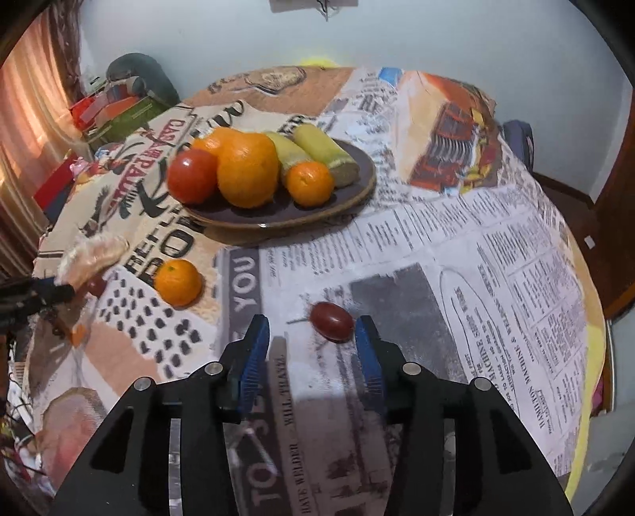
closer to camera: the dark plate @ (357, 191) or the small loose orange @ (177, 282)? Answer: The small loose orange is the nearer one.
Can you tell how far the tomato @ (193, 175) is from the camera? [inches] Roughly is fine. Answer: About 7 in.
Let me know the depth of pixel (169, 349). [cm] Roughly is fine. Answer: About 14 cm from the camera.
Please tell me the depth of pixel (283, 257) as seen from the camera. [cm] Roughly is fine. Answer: The depth is 18 cm.
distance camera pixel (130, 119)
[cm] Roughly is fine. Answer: About 94 cm from the camera.
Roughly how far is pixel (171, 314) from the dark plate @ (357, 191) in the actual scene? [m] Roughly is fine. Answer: My estimate is 0.17 m.
